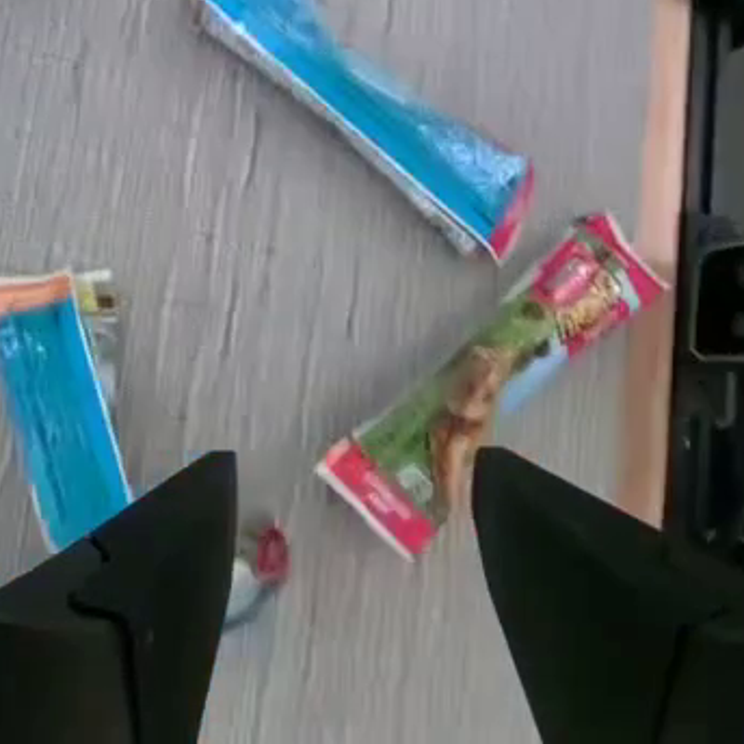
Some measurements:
Question: How far ahead of your fingertips is the red-green bar located at (487, 388), counting only the way the gripper faces? Tell me briefly.
Answer: Approx. 12.3 centimeters.

Question: If the gripper moves 20 centimeters in the direction it points, is it still short of the blue bar located at (355, 96), or not?
Answer: No.

Question: Give the vertical distance between the gripper's pointing direction and the blue bar located at (355, 96) in the hand-mounted camera view. Answer in a sentence.
Answer: Nudge it 5.9 centimeters up.

Question: What is the lateral distance, with direction, from the gripper tips to the red-green bar located at (487, 388)? Reply in plain English.
Answer: 5.4 centimeters right to line up with the red-green bar located at (487, 388).

